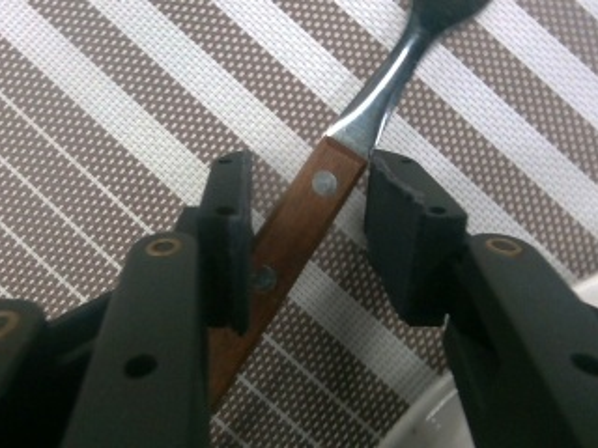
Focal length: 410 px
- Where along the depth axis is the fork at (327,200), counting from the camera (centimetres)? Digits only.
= 9.6
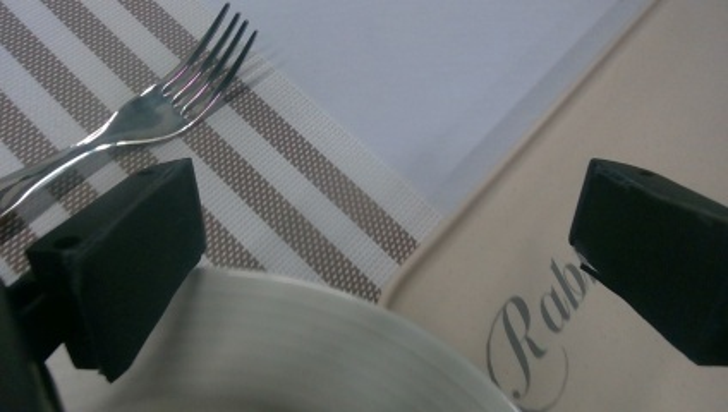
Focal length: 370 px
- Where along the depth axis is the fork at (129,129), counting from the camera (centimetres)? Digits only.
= 14.0
